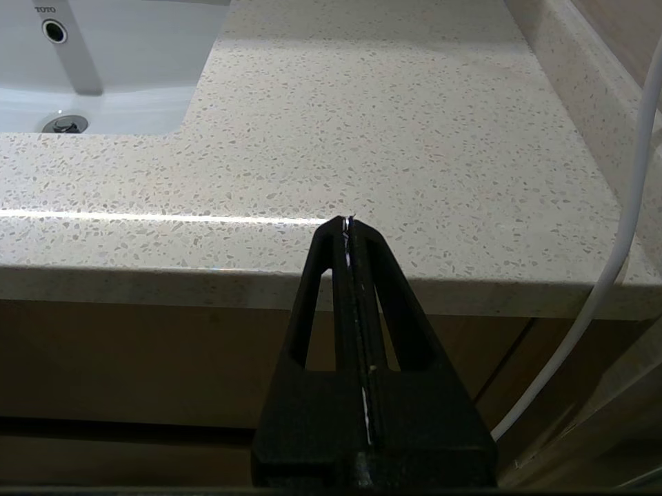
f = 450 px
For this image, determine the depth of the spot at pixel (611, 228).
Answer:
23.0 cm.
If I'm looking through this camera, how far away is the spot at pixel (137, 277)?
Answer:
20.8 cm.
Relative to the camera, is the spot at pixel (285, 287) nearer than the spot at pixel (312, 174)?
Answer:
Yep.
Range to the spot at pixel (274, 300)?
Answer:
21.4 cm.
What is the distance between the camera and the spot at pixel (442, 300)?
Answer:
22.6 cm.
